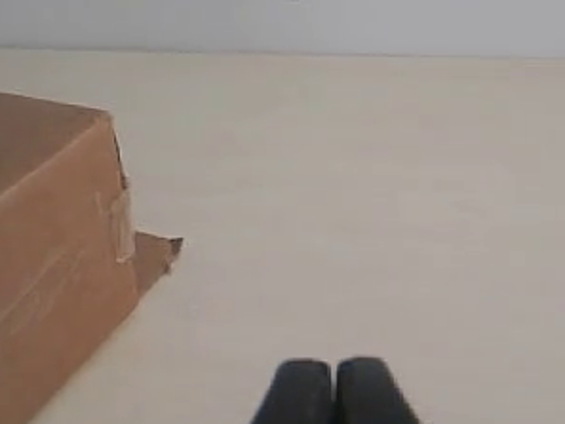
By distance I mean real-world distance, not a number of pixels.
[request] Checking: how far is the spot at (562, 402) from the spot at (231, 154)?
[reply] 26.3 cm
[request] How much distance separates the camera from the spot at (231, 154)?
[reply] 57.3 cm
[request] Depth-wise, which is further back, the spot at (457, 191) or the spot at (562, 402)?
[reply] The spot at (457, 191)
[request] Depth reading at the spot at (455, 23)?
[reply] 66.9 cm
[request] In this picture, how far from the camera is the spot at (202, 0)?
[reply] 68.7 cm
